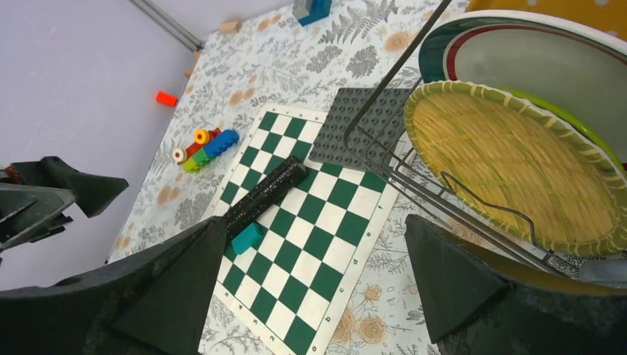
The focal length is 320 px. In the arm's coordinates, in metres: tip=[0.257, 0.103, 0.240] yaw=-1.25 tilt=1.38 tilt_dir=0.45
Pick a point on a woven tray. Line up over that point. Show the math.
Woven tray: pixel (517, 154)
Spot straight below the gripper: (444, 286)
Error right in the image ≈ 0.091 m
Error up in the image ≈ 0.071 m
Image right, in the arm's axes = (cos(yaw), sin(yaw)) = (cos(-1.25), sin(-1.25)) = (0.315, -0.949)
Image up, in the arm's axes = (-sin(yaw), cos(yaw)) = (0.949, 0.315)
Move = error right × image right + error up × image up = 0.091 × (0.315, -0.949) + 0.071 × (0.949, 0.315) = (0.096, -0.064) m
New position = tip + move = (0.257, 0.103) + (0.096, -0.064) = (0.353, 0.039) m
Distance to move = √(0.096² + (-0.064)²) = 0.115 m
Lined up before the move (within 0.02 m)? 0.115 ≥ 0.02, so no
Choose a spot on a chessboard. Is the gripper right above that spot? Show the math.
Chessboard: pixel (286, 284)
Spot straight below the gripper: (444, 286)
Error right in the image ≈ -0.204 m
Error up in the image ≈ 0.020 m
Image right, in the arm's axes = (cos(yaw), sin(yaw)) = (cos(-1.25), sin(-1.25)) = (0.315, -0.949)
Image up, in the arm's axes = (-sin(yaw), cos(yaw)) = (0.949, 0.315)
Move = error right × image right + error up × image up = -0.204 × (0.315, -0.949) + 0.020 × (0.949, 0.315) = (-0.045, 0.200) m
New position = tip + move = (0.257, 0.103) + (-0.045, 0.200) = (0.212, 0.303) m
Distance to move = √((-0.045)² + 0.200²) = 0.205 m
Lined up (within 0.02 m)? 0.205 ≥ 0.02, so no
